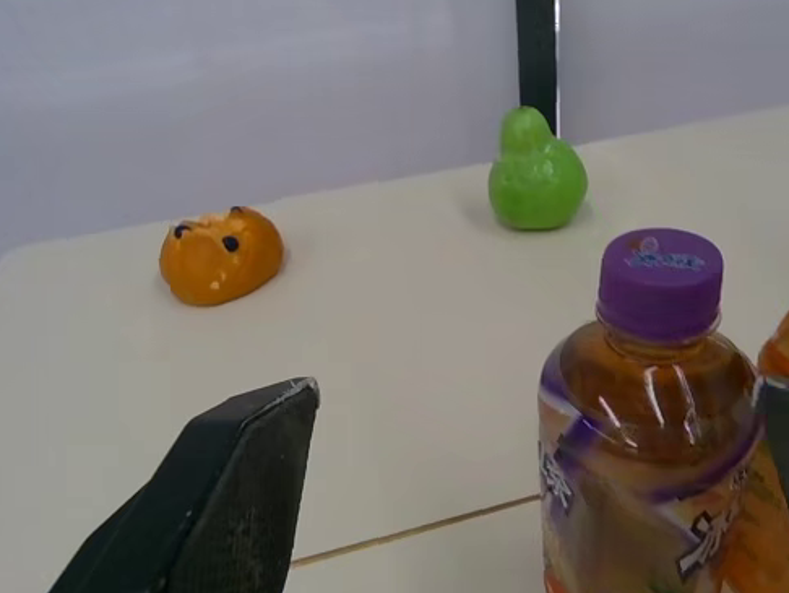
### Centered and lined up on top of the purple-cap bottle at (661, 272), would the green pear extend past both ends of it?
Yes.

### Leaving out the nearer of the green pear and the purple-cap bottle at (661, 272) to the camera, is the green pear the one left?
Yes.

### Seen from the reverse side of a transparent slide of this photo, which side of the purple-capped bottle at (650, 426) is the orange bun toy on: left or right?
Right.

### If someone pokes the left side of the orange bun toy from the camera's perspective, does it slide farther or closer with respect to the purple-cap bottle at (661, 272)?
Closer.

### Someone mistakenly called the smaller of these two the bigger one. Which did they call bigger, the purple-cap bottle at (661, 272) or the orange bun toy?
The purple-cap bottle.

### To bring the camera into contact with one of the purple-cap bottle at (661, 272) or the orange bun toy, which needs more travel?
The orange bun toy.

